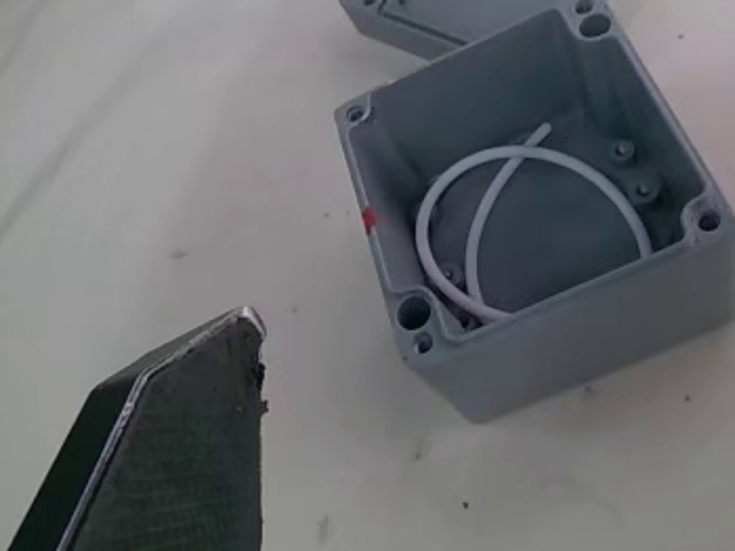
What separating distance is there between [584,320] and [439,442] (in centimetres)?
4.6

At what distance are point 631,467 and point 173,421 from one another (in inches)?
4.80

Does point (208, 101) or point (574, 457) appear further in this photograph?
point (208, 101)

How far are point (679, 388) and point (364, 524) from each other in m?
0.076

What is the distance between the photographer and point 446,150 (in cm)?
21.5

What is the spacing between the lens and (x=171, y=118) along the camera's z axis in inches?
10.69

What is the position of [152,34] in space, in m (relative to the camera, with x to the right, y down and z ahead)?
(-0.075, -0.085, 0.293)

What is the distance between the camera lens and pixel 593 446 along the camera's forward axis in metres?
0.179

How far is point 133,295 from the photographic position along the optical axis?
0.250m

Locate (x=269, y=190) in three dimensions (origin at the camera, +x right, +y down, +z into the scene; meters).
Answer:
(-0.028, -0.025, 0.240)

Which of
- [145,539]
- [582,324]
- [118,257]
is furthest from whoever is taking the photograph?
[118,257]

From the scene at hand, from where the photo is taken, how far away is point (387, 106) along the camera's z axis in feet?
0.654

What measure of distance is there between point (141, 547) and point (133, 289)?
18.4 cm

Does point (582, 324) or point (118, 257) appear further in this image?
point (118, 257)

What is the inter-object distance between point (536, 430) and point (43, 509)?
130 millimetres

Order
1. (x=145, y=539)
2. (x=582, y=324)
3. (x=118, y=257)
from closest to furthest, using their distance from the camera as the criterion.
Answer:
(x=145, y=539) < (x=582, y=324) < (x=118, y=257)

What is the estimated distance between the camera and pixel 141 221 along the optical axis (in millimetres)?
260

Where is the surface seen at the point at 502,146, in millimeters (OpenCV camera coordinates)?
(36, -34, 216)

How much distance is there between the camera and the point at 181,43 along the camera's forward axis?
0.936 ft

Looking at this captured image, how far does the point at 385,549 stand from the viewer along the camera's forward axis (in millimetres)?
181

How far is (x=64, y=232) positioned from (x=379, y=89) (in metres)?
0.128

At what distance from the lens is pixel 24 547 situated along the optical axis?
0.069m

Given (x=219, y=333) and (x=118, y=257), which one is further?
(x=118, y=257)
